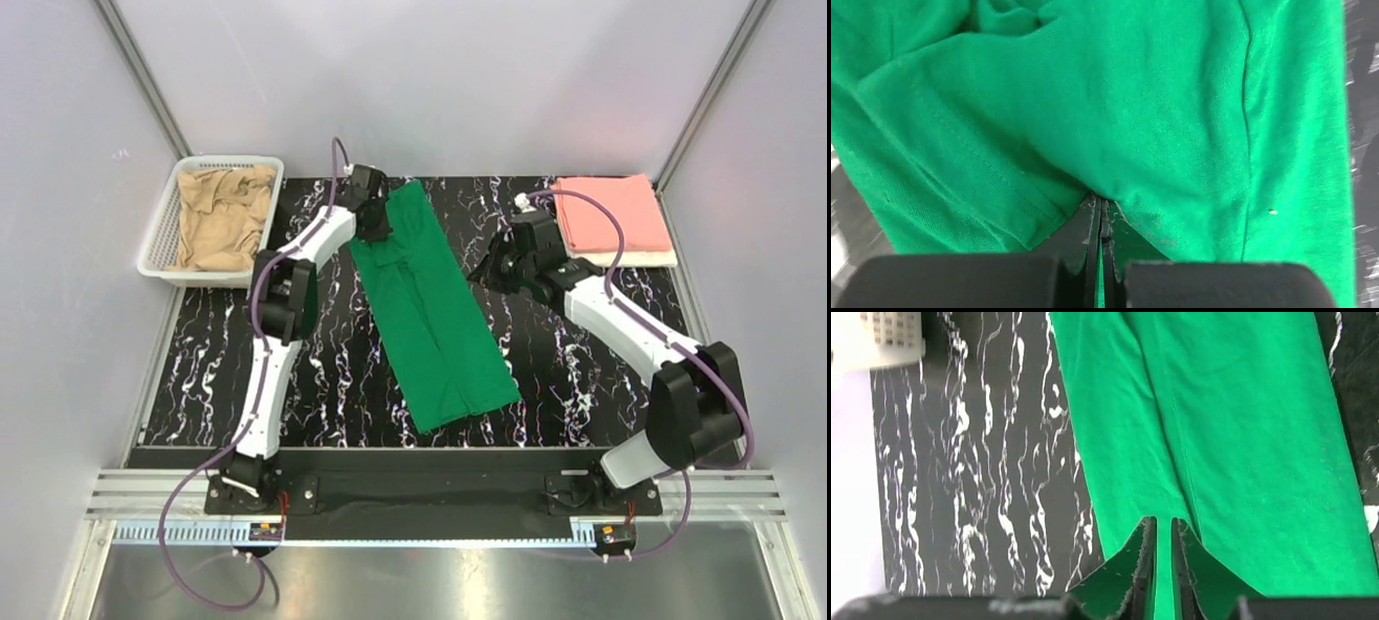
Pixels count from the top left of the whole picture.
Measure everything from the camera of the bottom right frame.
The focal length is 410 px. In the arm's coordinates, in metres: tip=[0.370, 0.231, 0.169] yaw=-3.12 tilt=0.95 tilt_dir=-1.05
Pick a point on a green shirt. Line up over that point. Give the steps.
Green shirt: pixel (1226, 407)
Where the gripper would land: (1291, 488)
Error right in the image ≈ -0.046 m
Error up in the image ≈ 0.056 m
Image right, in the arm's axes = (cos(yaw), sin(yaw)) = (cos(-3.12), sin(-3.12)) = (-1.000, -0.022)
Image up, in the arm's axes = (-sin(yaw), cos(yaw)) = (0.022, -1.000)
Move = error right × image right + error up × image up = -0.046 × (-1.000, -0.022) + 0.056 × (0.022, -1.000) = (0.047, -0.055) m
New position = tip + move = (0.370, 0.231) + (0.047, -0.055) = (0.417, 0.176) m
Length of the move = √(0.047² + (-0.055)²) = 0.072 m
Lined up to begin with (within 0.02 m)? 0.072 ≥ 0.02, so no
